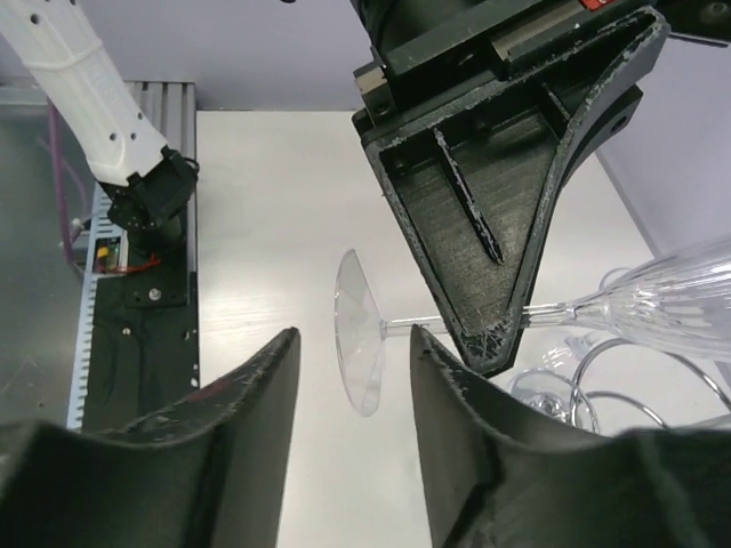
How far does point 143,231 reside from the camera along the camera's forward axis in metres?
0.50

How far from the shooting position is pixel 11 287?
0.52m

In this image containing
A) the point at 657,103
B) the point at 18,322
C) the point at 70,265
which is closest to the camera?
the point at 18,322

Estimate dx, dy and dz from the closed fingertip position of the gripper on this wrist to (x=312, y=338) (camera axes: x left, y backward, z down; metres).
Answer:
(0.062, -0.404, 0.055)

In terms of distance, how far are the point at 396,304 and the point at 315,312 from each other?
0.11 meters

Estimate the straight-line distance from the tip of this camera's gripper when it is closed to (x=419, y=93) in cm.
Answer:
8.5

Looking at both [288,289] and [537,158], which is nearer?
[537,158]

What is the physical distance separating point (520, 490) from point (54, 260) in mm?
635

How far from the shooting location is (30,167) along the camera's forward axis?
60.3 cm

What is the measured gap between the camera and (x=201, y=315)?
21.37 inches

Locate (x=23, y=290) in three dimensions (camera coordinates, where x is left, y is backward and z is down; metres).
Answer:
(0.400, -0.517, 0.015)

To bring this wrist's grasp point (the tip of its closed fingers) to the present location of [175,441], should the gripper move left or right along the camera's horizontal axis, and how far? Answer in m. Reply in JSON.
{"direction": "left", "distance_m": 0.022}

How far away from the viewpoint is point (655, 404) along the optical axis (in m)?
0.59

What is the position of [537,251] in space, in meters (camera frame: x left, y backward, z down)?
(-0.055, -0.143, -0.008)

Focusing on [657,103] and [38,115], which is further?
[657,103]

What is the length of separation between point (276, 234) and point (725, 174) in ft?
2.14

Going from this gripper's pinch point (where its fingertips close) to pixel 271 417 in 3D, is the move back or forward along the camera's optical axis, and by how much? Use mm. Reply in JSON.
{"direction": "back", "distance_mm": 53}

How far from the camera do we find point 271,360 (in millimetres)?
110

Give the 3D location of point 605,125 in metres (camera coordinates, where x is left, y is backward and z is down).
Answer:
(-0.090, -0.165, -0.057)

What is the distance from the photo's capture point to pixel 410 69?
0.463 ft

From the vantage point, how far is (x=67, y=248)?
0.55 m

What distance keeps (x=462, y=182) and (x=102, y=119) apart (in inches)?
15.17

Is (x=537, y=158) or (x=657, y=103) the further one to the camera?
(x=657, y=103)

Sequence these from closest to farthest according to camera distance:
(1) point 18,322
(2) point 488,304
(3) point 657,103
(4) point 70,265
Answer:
1. (2) point 488,304
2. (1) point 18,322
3. (4) point 70,265
4. (3) point 657,103

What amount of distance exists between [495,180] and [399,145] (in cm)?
3.5

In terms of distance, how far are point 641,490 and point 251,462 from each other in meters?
0.07

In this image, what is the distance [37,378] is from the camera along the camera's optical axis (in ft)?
1.55
